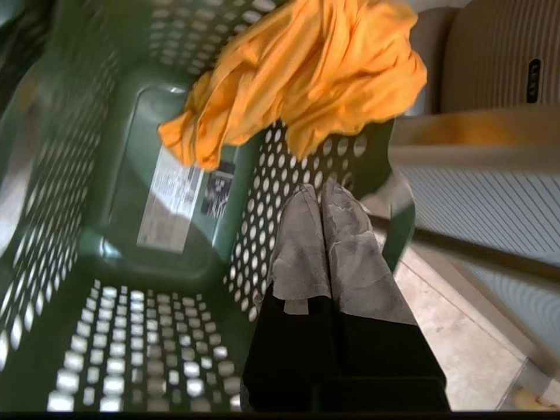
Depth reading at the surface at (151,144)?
Looks like 595 millimeters.
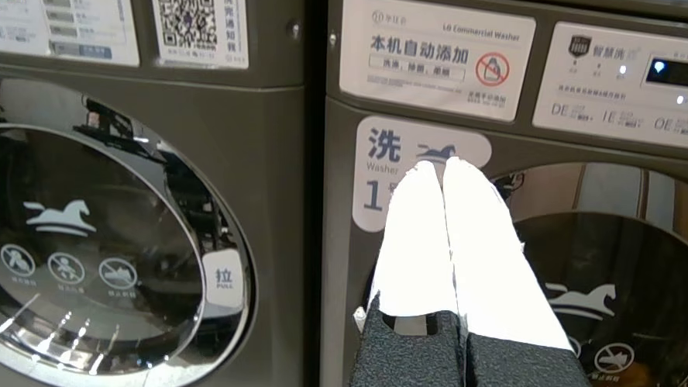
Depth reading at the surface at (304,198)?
Looks like 682 millimeters.
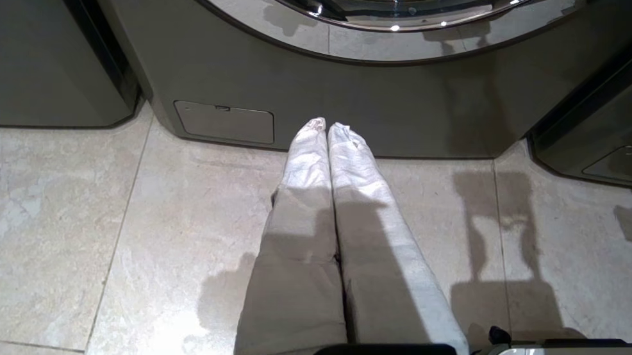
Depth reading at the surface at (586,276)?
Looks like 744 millimeters.
